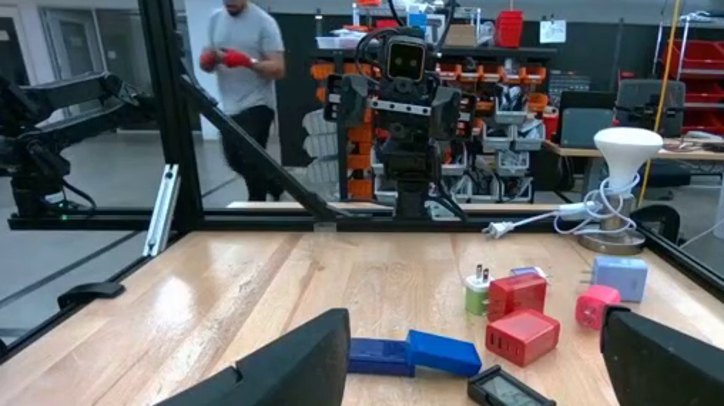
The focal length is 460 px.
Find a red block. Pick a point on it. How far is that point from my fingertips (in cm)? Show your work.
Where the fingertips would meet: at (473, 327), depth ≈ 10.9 cm
Red block: at (523, 335), depth ≈ 40.9 cm
Forward = object depth − fingertip depth = 40.9 − 10.9 = 30.0 cm
Right of the fingertips ≈ 7.4 cm
Down from the fingertips ≈ 5.8 cm
Total distance = √(forward² + right² + down²) = √(30.0² + 7.4² + 5.8²) = 31.4 cm
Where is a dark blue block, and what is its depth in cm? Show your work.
Pixel: (448, 354)
Edges: (410, 346), (480, 362)
Size in pixels = √((480 − 410)² + (362 − 346)²) = 72 px
True size ≈ 6.1 cm
Depth = focal length × true size ÷ size in pixels = 460 × 6.1 ÷ 72 = 39.0 cm
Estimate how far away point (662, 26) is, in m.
4.19
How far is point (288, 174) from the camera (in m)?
0.73
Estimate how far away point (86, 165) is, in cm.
387.3
